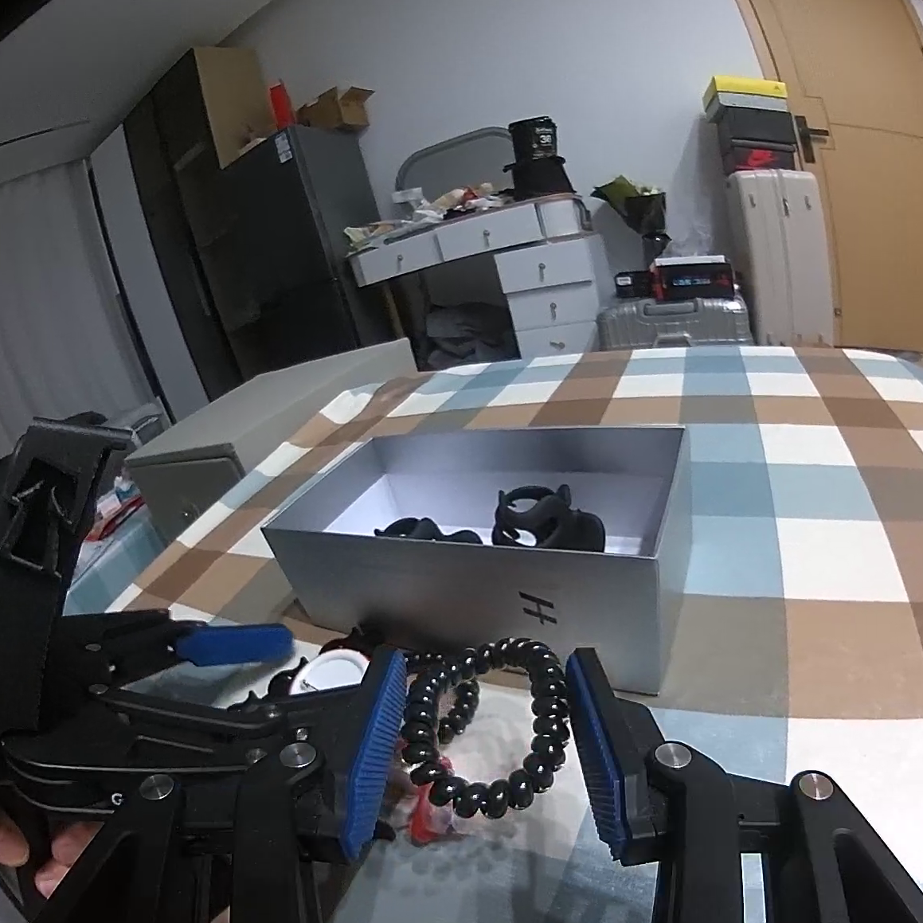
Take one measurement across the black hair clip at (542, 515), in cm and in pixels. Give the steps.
True span ~ 4.8 cm
Edge pixels: (496, 513), (601, 519)
Span in pixels = sqrt((601 - 496)**2 + (519 - 513)**2) = 105 px
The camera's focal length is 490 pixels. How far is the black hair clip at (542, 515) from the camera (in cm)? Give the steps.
Depth = focal length * true span / span in pixels = 490 * 4.8 / 105 = 22.4 cm
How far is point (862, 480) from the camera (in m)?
0.234
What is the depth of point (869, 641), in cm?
15.2
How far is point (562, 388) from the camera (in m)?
0.478
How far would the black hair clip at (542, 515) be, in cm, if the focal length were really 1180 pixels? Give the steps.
Depth = focal length * true span / span in pixels = 1180 * 4.8 / 105 = 53.9 cm
